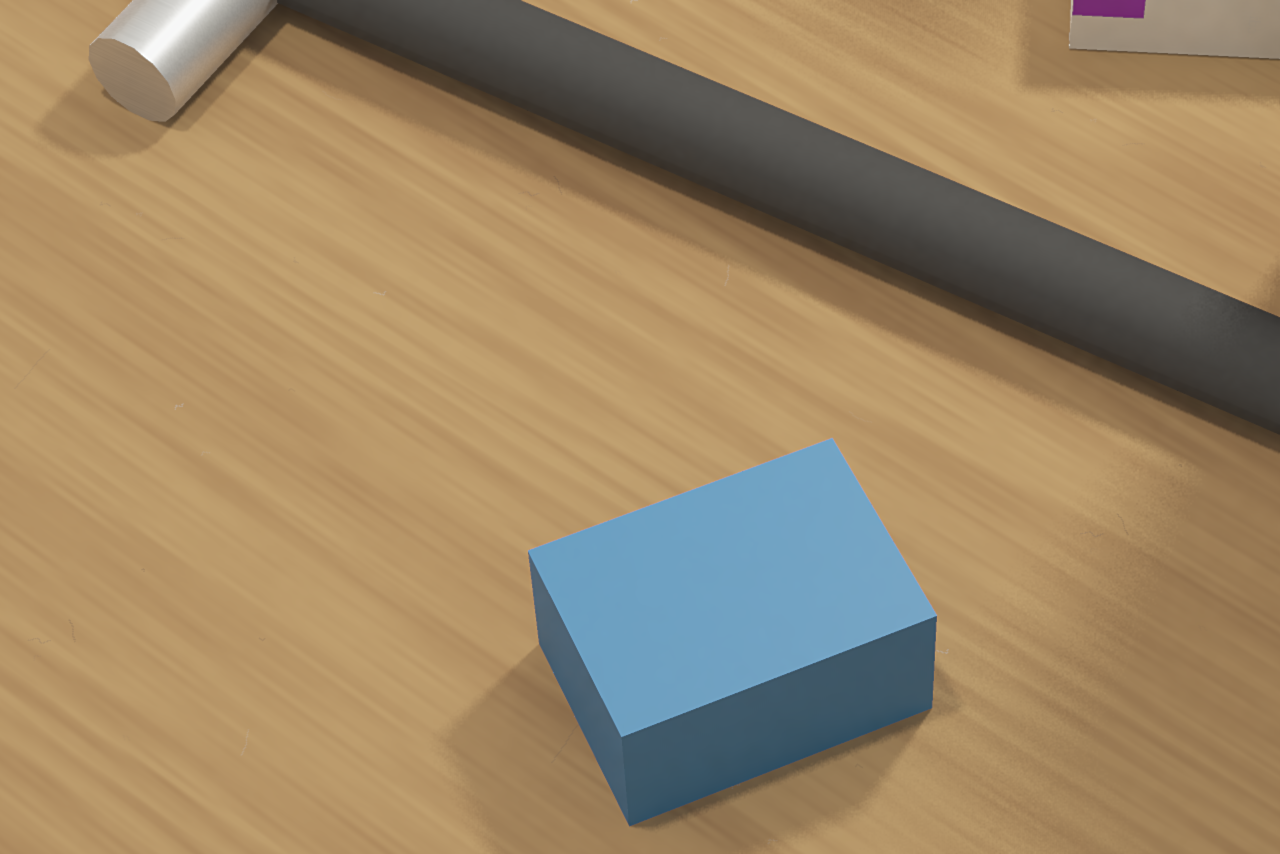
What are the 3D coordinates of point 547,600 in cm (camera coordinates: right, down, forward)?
(-2.0, 3.7, 70.0)

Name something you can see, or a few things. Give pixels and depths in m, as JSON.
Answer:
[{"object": "block", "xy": [733, 630], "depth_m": 0.687}]

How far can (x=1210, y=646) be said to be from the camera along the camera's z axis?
72.2 centimetres

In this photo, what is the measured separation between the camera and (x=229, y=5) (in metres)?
0.826

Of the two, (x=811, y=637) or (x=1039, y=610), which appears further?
(x=1039, y=610)

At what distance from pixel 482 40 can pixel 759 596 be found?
18.8 cm

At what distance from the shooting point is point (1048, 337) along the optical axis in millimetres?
776

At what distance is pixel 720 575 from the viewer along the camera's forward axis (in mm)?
696

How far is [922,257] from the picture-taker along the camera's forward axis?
771mm

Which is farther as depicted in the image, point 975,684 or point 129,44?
point 129,44

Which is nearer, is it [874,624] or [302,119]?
[874,624]

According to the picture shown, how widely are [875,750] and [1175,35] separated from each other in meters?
0.218

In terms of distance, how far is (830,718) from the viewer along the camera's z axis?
70.1cm

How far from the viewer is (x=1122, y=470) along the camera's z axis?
2.466 feet

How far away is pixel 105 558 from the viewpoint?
749 millimetres

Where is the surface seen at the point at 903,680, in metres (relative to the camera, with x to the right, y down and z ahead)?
(0.056, 0.054, 0.701)

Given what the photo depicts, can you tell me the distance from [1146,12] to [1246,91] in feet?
0.104

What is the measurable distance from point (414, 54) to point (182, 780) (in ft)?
0.679
